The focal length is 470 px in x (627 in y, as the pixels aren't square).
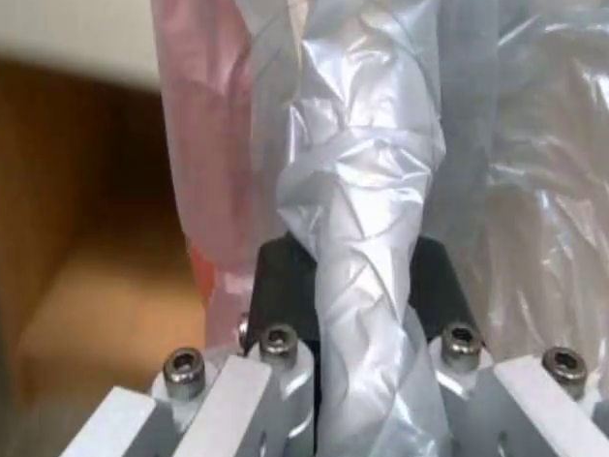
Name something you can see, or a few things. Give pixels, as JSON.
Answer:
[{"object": "garbage bag", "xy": [377, 167]}]

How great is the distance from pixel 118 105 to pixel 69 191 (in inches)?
6.06

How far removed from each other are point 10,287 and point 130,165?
9.35 inches

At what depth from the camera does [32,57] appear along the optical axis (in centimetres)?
29.7

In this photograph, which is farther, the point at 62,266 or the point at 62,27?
the point at 62,266

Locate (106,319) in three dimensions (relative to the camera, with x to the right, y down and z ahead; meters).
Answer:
(-0.186, 0.065, 0.447)

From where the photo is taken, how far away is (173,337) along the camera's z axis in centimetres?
45.0

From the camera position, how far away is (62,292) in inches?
17.87

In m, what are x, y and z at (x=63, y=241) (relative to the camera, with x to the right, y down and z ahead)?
(-0.247, 0.010, 0.483)

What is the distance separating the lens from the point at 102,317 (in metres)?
0.447

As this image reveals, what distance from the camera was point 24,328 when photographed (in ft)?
1.380

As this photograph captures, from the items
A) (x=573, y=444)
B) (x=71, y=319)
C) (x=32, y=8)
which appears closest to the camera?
(x=573, y=444)

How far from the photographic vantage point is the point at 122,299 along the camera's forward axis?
1.526 feet

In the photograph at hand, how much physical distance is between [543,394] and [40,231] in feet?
1.477

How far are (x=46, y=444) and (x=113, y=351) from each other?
0.086m

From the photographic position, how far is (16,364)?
417mm

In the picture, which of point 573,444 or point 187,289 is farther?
point 187,289

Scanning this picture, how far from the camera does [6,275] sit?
14.98 inches
